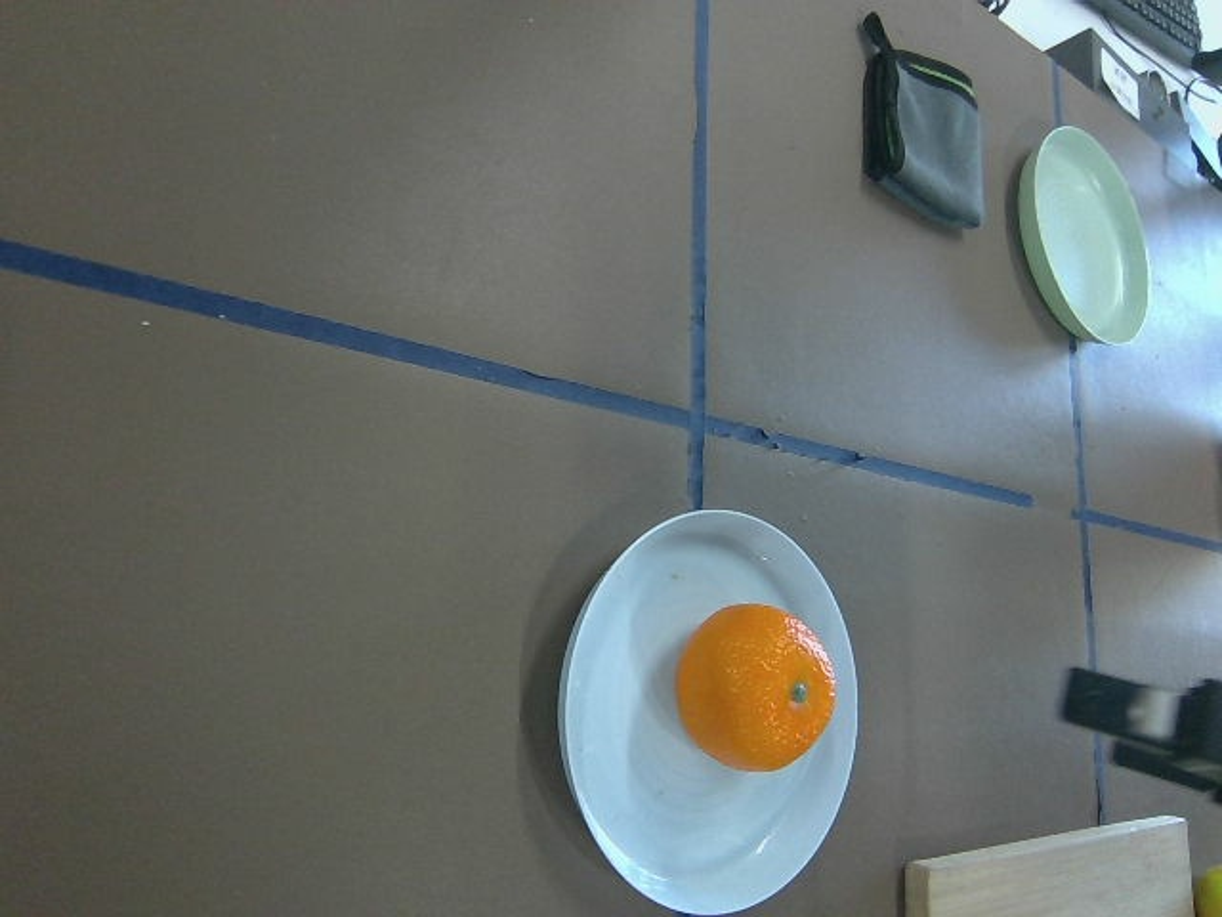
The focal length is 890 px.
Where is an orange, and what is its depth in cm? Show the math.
Pixel: (753, 679)
Edge pixels: (697, 629), (812, 744)
Size in pixels = √((812 − 697)² + (744 − 629)²) = 163 px
Actual size ≈ 7.3 cm
Distance from the camera = focal length × actual size / size in pixels = 890 × 7.3 / 163 = 39.9 cm
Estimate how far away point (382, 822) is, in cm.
34.2
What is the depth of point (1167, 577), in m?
0.771
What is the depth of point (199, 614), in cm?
31.4
